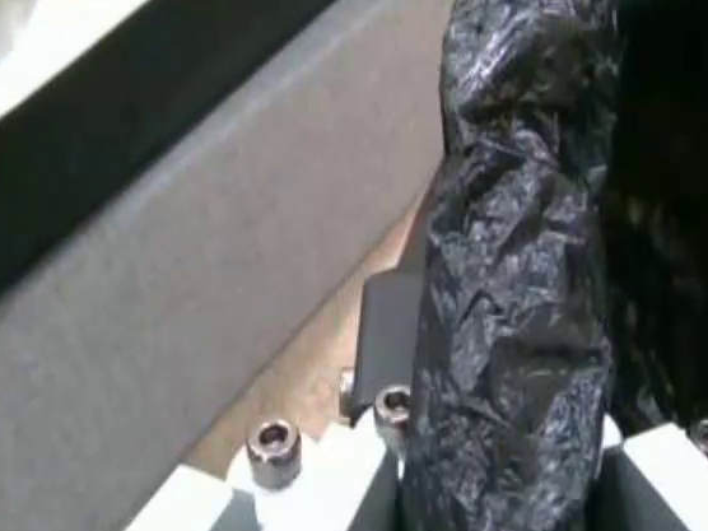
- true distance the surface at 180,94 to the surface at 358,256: 236 mm
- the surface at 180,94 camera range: 427 mm
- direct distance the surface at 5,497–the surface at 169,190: 176 mm
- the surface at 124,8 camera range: 339 mm
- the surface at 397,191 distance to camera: 640 mm
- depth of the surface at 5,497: 408 mm
